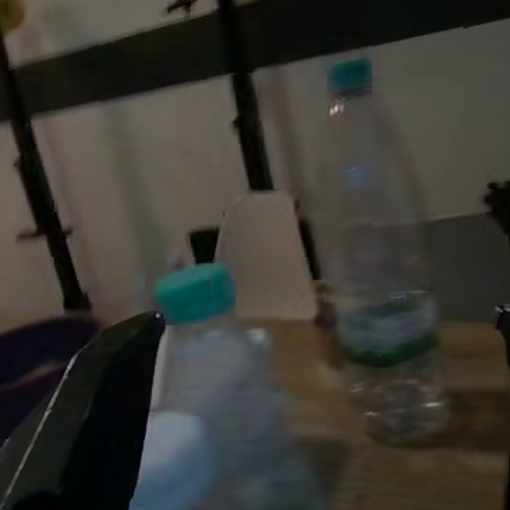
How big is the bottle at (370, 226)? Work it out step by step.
Real size ~ 25.9 cm
Opposite edges: (349, 61), (398, 443)
Size in pixels = sqrt((398 - 349)**2 + (443 - 61)**2) = 385 px
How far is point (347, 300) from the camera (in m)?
0.371
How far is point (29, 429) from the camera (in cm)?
7.2
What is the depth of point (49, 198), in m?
0.837
